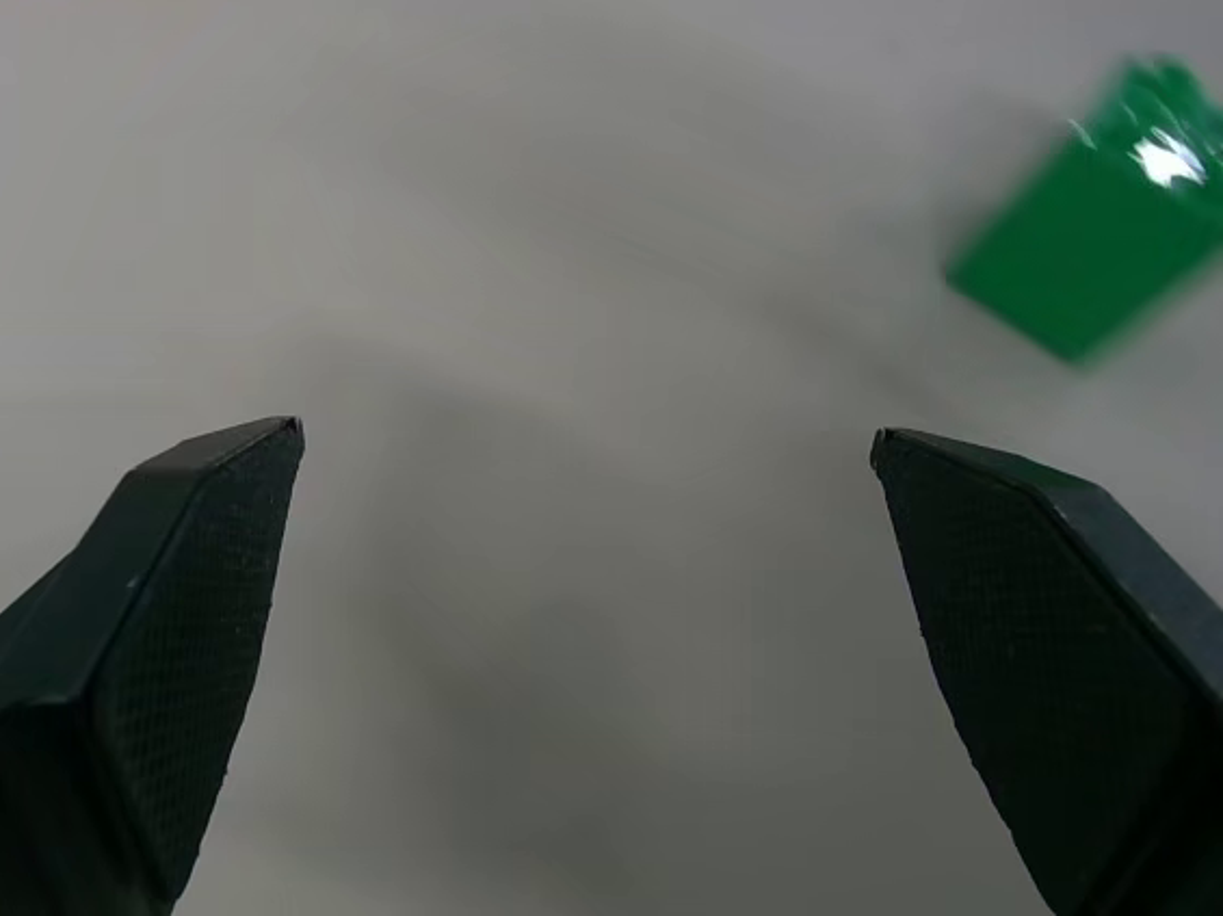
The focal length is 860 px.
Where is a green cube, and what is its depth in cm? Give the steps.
Pixel: (1120, 217)
Endpoints: (1050, 160), (1182, 278)
Size in the image = √((1182 - 1050)² + (278 - 160)²) = 177 px
True size ≈ 3.1 cm
Distance from the camera = focal length × true size / size in the image = 860 × 3.1 / 177 = 15.1 cm
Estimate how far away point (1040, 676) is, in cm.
7.0
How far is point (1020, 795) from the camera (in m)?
0.071
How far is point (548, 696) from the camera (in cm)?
10.6
